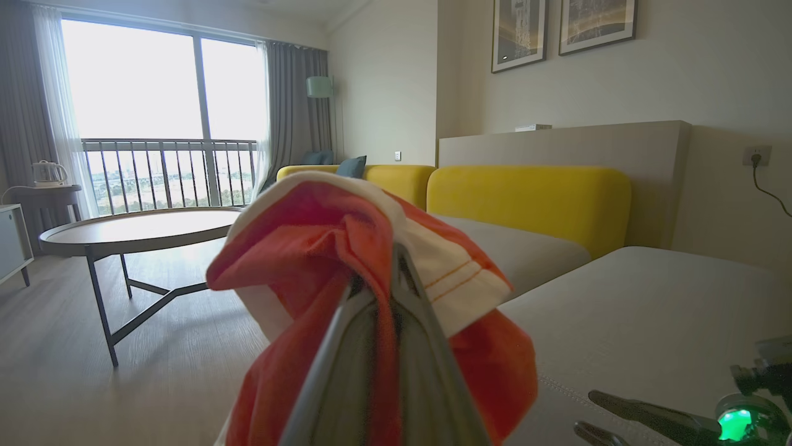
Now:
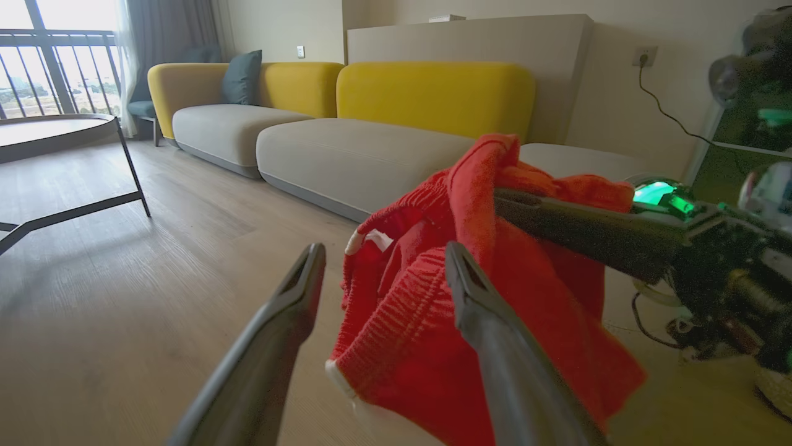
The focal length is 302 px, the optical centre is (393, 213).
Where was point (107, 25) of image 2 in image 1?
[254, 136]
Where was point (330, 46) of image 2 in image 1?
[424, 152]
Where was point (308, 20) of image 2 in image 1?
[406, 131]
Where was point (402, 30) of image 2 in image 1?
[489, 138]
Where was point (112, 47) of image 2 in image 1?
[254, 152]
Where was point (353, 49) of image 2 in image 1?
[444, 154]
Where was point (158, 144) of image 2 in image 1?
hidden
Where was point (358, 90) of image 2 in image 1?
[448, 190]
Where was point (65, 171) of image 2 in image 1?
[205, 246]
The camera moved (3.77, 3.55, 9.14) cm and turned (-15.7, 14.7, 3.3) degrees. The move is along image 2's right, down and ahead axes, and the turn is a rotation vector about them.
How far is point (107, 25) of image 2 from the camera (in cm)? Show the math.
Same point in image 1: (254, 136)
Lens distortion: too large to triangulate
Depth ≈ 242.3 cm
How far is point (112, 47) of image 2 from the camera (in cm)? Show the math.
Same point in image 1: (254, 152)
Lens distortion: too large to triangulate
Depth ≈ 249.2 cm
